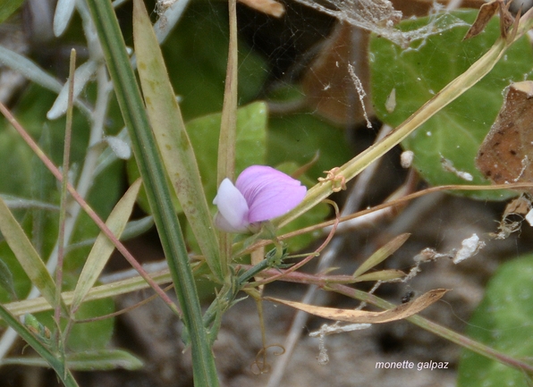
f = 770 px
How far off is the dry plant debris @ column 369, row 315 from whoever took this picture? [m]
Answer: Estimated at 0.146 meters.
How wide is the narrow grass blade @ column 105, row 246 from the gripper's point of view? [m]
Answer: I'd say 0.003 meters.
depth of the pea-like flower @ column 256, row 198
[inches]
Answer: It's about 5.1 inches away.
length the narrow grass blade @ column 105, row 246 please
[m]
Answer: I'd guess 0.028 meters.
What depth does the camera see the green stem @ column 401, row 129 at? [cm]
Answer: I'd say 15.0 centimeters.
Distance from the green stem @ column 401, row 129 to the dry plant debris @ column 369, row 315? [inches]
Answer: It comes to 1.4 inches.
